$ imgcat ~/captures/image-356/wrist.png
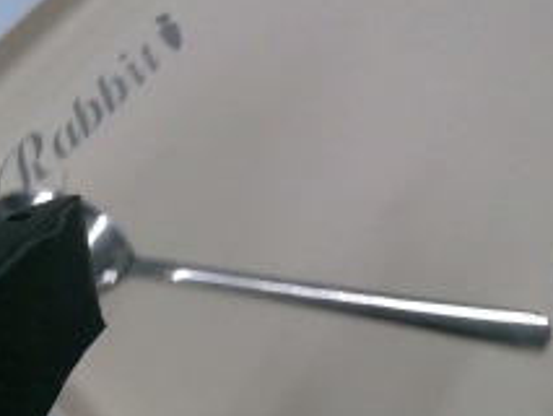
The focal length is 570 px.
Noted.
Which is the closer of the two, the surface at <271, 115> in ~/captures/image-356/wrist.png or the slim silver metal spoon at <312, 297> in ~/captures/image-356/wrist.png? the slim silver metal spoon at <312, 297> in ~/captures/image-356/wrist.png
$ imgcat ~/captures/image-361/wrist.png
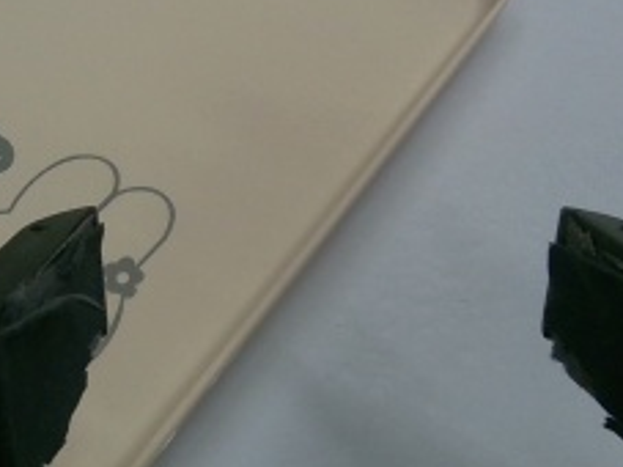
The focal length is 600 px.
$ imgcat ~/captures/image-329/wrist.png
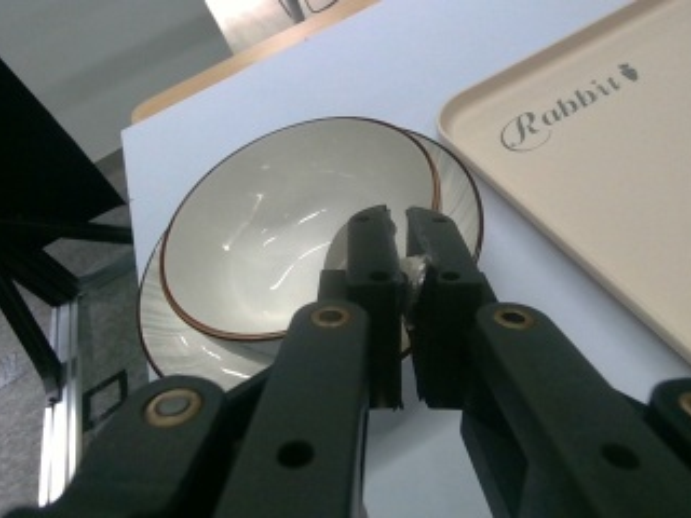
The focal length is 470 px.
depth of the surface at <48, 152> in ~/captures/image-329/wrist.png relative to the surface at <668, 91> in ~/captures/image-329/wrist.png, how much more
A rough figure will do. 97 centimeters
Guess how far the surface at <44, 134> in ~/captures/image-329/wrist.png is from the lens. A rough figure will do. 121 centimeters
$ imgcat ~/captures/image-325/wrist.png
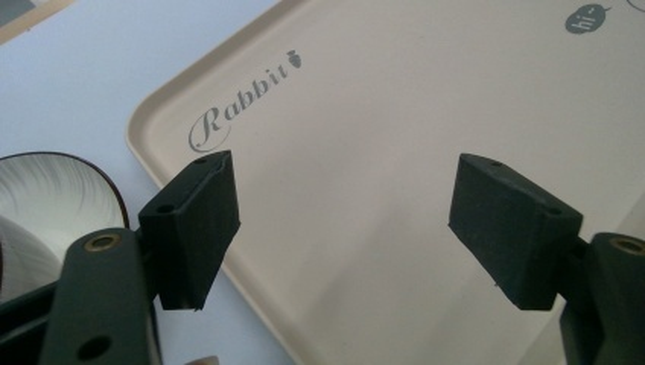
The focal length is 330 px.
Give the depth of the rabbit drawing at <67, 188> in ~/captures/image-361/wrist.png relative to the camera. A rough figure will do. 18 centimeters
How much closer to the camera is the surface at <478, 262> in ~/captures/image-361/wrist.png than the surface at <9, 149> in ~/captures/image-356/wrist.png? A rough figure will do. 5 centimeters
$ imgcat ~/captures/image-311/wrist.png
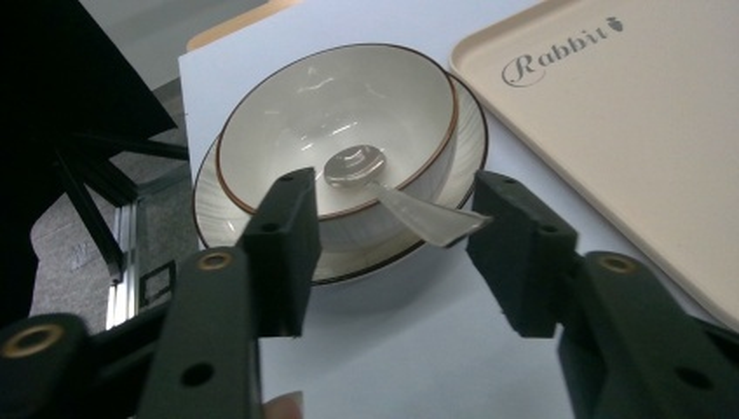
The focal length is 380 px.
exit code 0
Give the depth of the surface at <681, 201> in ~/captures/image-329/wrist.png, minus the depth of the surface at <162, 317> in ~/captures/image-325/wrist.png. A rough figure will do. 5 centimeters
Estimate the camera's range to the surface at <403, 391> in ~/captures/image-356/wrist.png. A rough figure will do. 16 centimeters
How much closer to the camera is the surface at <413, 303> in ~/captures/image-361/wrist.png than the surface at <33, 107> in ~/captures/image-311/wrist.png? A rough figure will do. 93 centimeters
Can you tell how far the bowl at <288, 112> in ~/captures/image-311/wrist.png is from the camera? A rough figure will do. 22 centimeters
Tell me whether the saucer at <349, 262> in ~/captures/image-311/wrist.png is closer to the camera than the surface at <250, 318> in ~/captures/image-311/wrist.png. no
